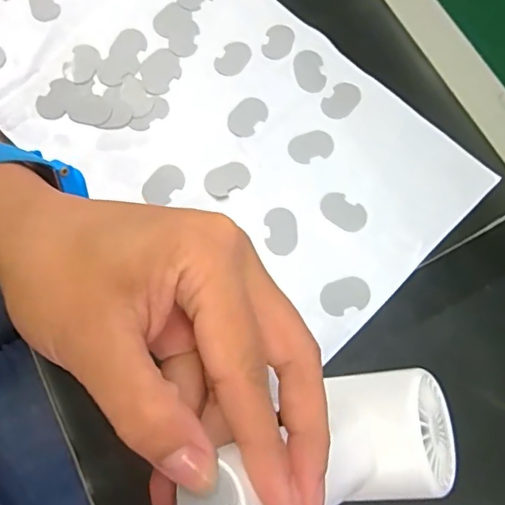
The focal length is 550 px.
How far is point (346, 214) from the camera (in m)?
0.331
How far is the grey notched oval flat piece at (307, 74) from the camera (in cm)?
36.6
